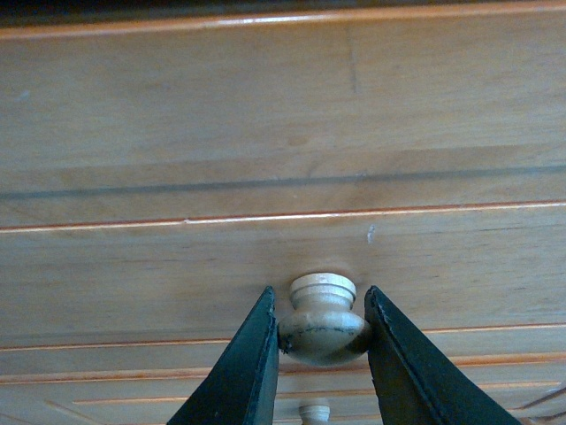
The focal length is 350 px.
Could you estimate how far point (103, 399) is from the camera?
0.196 meters

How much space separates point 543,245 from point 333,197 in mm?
58

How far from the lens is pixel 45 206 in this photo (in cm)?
7.4

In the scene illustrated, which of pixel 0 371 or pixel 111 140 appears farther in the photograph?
pixel 0 371

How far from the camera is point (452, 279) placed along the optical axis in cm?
10.0

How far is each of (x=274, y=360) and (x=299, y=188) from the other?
0.044m

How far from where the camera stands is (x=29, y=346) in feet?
0.436

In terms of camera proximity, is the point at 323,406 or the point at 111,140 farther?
the point at 323,406

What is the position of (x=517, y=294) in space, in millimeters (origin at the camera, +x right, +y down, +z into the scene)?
(73, 24, 108)

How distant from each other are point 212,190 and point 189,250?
0.021 metres

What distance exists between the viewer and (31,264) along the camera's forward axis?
0.088 m

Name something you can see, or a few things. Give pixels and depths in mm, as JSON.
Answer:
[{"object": "drawer knob", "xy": [325, 321], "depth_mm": 83}]

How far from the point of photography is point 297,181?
0.071 metres

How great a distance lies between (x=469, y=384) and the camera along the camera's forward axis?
64 millimetres

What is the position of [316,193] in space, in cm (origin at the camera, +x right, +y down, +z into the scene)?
(0.7, -0.5, 7.3)

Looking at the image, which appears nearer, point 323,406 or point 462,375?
point 462,375

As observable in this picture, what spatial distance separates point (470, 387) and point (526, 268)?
0.050m

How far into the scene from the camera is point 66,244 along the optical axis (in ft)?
0.272
